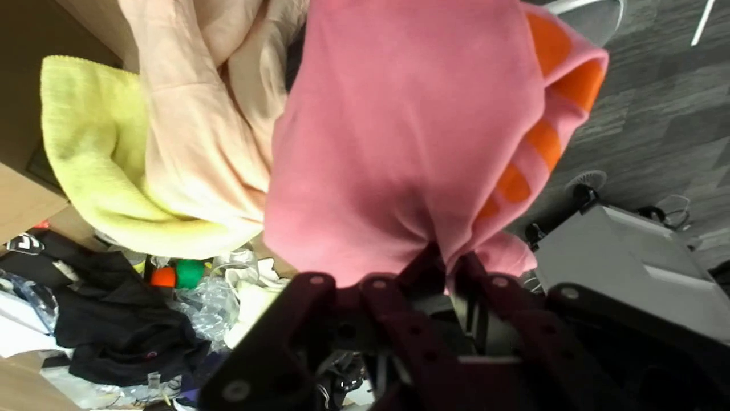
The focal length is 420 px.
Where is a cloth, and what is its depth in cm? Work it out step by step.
Pixel: (130, 335)
Opposite edges: (69, 286), (165, 381)
Apparent size = √((165 - 69)² + (381 - 286)²) = 135 px
Actual size ≈ 27.8 cm
Distance from the camera = focal length × actual size / apparent size = 420 × 27.8 / 135 = 86.5 cm
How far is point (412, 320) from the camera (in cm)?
10.1
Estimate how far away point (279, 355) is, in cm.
9.4
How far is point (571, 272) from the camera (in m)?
2.077
